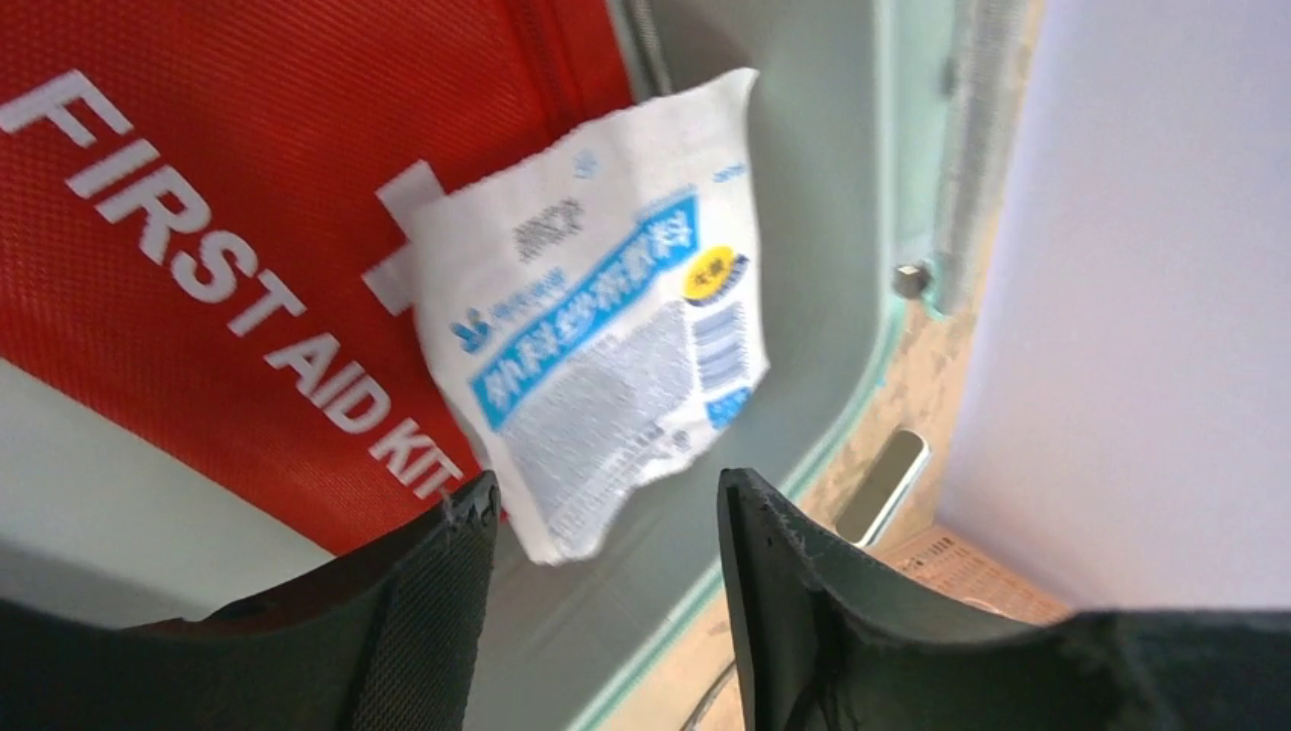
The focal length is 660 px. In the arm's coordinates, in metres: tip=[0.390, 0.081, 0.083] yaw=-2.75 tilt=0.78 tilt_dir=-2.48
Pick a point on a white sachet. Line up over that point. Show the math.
White sachet: at (589, 319)
Going straight down, the gripper lands at: (551, 426)
Error right in the picture ≈ 0.014 m
Error up in the picture ≈ 0.026 m
Picture right, in the arm's axes = (cos(yaw), sin(yaw)) = (cos(-2.75), sin(-2.75)) = (-0.924, -0.382)
Picture up, in the arm's axes = (-sin(yaw), cos(yaw)) = (0.382, -0.924)
Move = error right · picture right + error up · picture up = 0.014 · (-0.924, -0.382) + 0.026 · (0.382, -0.924) = (-0.003, -0.029) m
Goal = tip + move = (0.390, 0.081) + (-0.003, -0.029) = (0.387, 0.052) m
Length of the move = √((-0.003)² + (-0.029)²) = 0.029 m
Lined up before the move (within 0.02 m)? 0.029 ≥ 0.02, so no
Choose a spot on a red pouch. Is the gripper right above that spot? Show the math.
Red pouch: at (230, 137)
Going straight down, the gripper lands at: (551, 426)
Error right in the picture ≈ -0.042 m
Error up in the picture ≈ 0.076 m
Picture right, in the arm's axes = (cos(yaw), sin(yaw)) = (cos(-2.75), sin(-2.75)) = (-0.924, -0.382)
Picture up, in the arm's axes = (-sin(yaw), cos(yaw)) = (0.382, -0.924)
Move = error right · picture right + error up · picture up = -0.042 · (-0.924, -0.382) + 0.076 · (0.382, -0.924) = (0.068, -0.054) m
Goal = tip + move = (0.390, 0.081) + (0.068, -0.054) = (0.458, 0.027) m
Length of the move = √(0.068² + (-0.054)²) = 0.087 m
Lined up (within 0.02 m)? 0.087 ≥ 0.02, so no
